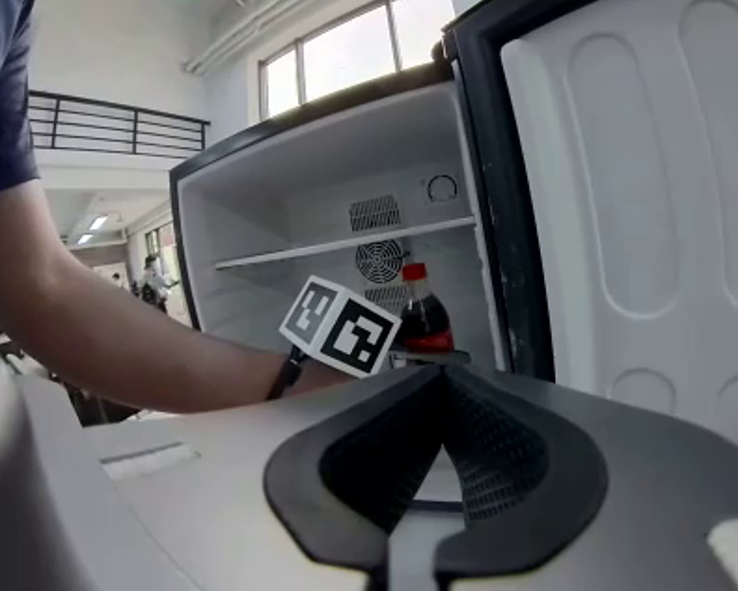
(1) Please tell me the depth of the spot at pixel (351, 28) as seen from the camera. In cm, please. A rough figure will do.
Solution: Around 301 cm.
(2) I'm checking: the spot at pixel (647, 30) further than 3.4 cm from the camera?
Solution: Yes.
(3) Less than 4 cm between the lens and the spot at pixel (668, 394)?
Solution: No.
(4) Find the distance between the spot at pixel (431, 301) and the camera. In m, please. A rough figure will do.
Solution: The spot at pixel (431, 301) sits about 0.34 m away.
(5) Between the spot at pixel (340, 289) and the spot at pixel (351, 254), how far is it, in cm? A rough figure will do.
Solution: About 24 cm, straight-line.
